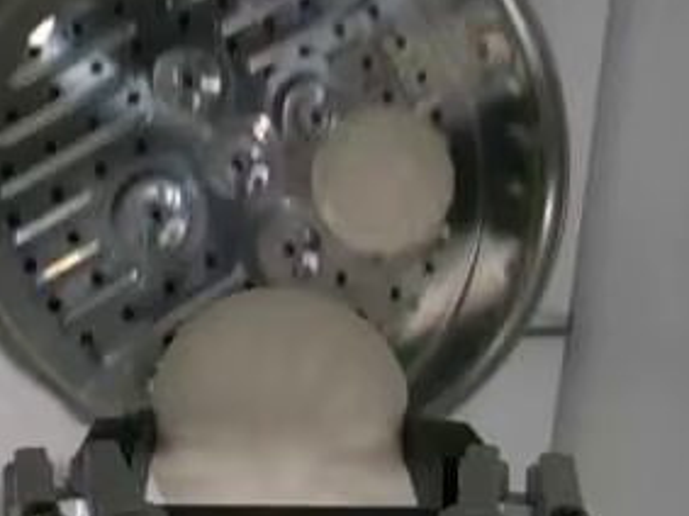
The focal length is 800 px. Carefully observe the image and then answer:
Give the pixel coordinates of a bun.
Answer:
[276, 395]

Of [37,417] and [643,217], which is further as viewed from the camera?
[643,217]

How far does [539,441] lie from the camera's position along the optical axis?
2.037ft

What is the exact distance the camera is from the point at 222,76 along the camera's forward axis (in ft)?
1.365

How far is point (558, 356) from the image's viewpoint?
63.6 cm

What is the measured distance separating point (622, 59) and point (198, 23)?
398mm

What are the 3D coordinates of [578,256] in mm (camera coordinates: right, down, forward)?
(179, -1, 652)

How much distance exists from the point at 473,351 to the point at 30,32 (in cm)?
27.1

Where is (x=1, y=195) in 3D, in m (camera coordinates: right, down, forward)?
(-0.168, -0.030, 0.370)

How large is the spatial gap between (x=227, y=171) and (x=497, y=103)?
0.147 metres

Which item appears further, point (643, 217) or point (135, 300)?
point (643, 217)

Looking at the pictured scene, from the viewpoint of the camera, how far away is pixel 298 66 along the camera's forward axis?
0.432 m

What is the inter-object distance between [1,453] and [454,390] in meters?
0.300

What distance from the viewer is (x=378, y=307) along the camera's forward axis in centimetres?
43.7

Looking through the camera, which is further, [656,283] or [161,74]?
[656,283]

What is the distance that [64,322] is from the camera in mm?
375

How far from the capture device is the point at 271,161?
16.52 inches

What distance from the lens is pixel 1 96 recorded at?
375 mm
